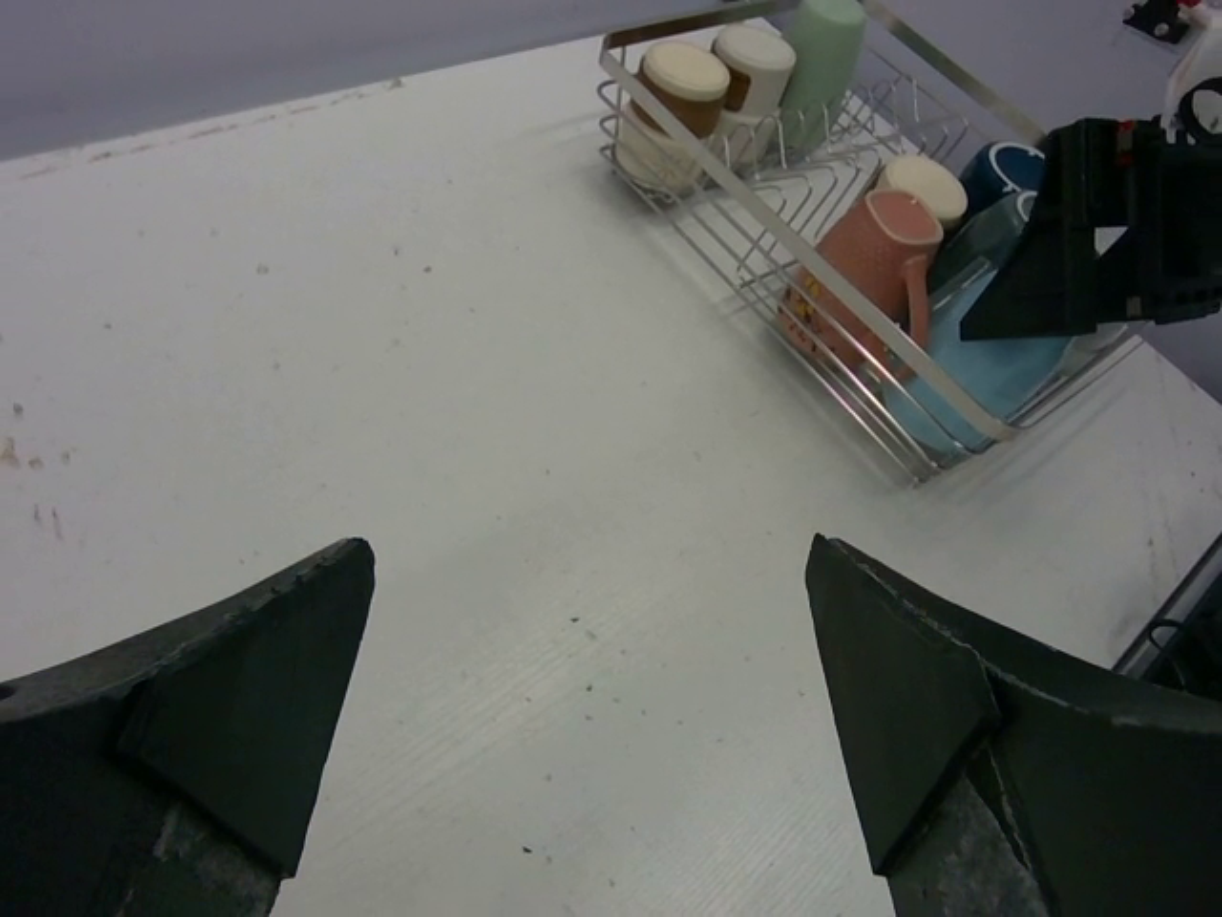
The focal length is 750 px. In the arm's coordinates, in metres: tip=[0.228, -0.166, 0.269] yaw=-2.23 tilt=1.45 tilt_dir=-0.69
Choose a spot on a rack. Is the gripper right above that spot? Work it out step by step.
Rack: pixel (766, 211)
Where the gripper would land: (490, 815)
Gap right in the picture ≈ 0.138 m
Gap up in the picture ≈ 0.343 m
Picture right, in the arm's axes = (cos(yaw), sin(yaw)) = (cos(-2.23), sin(-2.23)) = (-0.612, -0.790)
Picture up, in the arm's axes = (-sin(yaw), cos(yaw)) = (0.790, -0.612)
Move = gap right * picture right + gap up * picture up = 0.138 * (-0.612, -0.790) + 0.343 * (0.790, -0.612) = (0.187, -0.319) m
Goal = tip + move = (0.228, -0.166) + (0.187, -0.319) = (0.415, -0.485) m
Distance to move = sqrt(0.187^2 + (-0.319)^2) = 0.370 m
Lined up (within 0.02 m)? 0.370 >= 0.02, so no
